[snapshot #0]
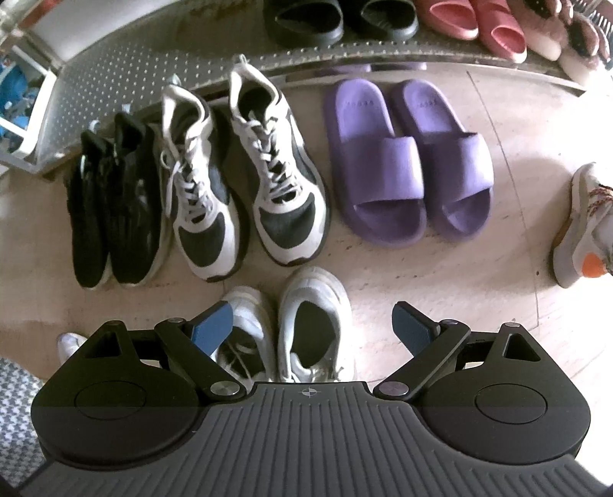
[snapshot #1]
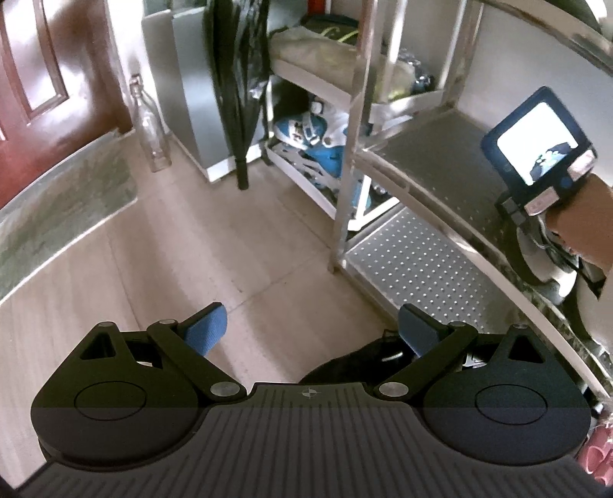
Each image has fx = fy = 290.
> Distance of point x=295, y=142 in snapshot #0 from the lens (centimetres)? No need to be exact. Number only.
32
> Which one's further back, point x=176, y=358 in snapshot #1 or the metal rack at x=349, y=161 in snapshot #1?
metal rack at x=349, y=161 in snapshot #1
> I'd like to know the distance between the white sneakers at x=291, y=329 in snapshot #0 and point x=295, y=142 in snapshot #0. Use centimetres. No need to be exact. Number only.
21
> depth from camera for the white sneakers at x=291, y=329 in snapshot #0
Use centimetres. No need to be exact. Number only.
29
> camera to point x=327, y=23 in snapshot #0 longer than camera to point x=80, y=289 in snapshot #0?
No
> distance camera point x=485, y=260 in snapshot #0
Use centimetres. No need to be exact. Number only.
36
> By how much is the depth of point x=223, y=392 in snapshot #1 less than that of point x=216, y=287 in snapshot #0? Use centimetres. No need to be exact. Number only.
31
